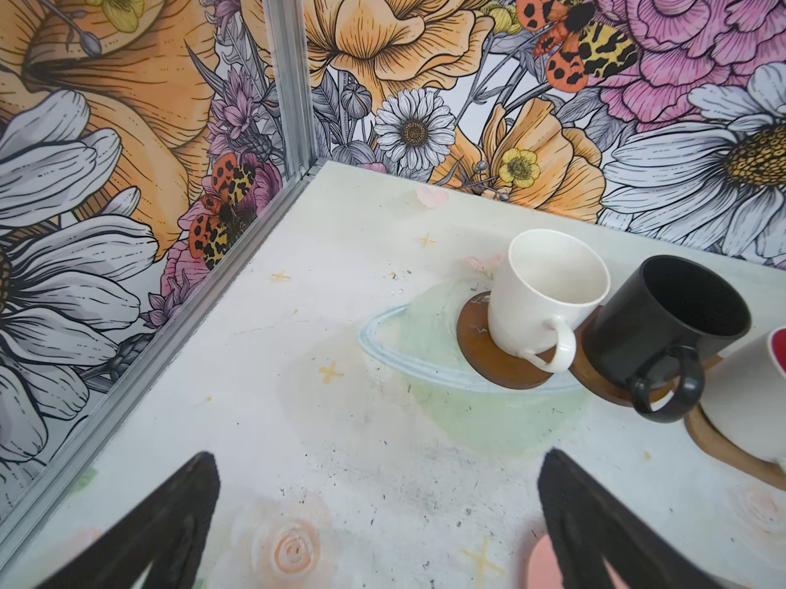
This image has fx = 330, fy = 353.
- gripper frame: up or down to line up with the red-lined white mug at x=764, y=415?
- down
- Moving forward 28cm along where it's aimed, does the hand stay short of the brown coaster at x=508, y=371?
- no
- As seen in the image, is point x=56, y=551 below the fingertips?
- yes
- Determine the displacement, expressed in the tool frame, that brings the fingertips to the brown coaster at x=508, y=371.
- 13.0cm right / 13.2cm down / 19.4cm forward
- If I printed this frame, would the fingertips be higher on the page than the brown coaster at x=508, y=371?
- no
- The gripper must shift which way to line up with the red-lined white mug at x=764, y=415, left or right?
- right
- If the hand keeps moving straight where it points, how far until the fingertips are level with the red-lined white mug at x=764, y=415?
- around 12.9cm
